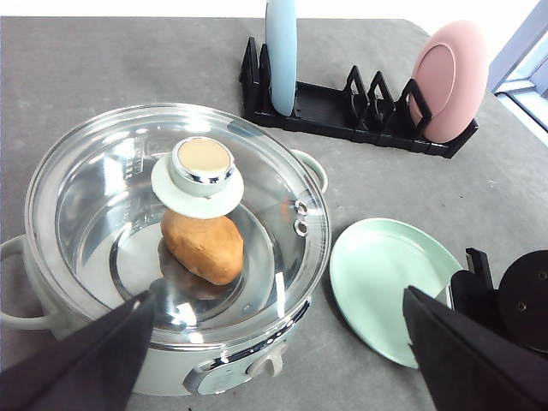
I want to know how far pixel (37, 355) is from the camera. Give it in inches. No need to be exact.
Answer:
3
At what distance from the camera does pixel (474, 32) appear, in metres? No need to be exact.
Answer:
0.58
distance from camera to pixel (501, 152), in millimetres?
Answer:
816
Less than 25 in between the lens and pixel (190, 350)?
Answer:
Yes.
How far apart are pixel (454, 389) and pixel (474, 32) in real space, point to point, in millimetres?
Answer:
616
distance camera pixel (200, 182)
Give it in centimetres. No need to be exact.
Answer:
28
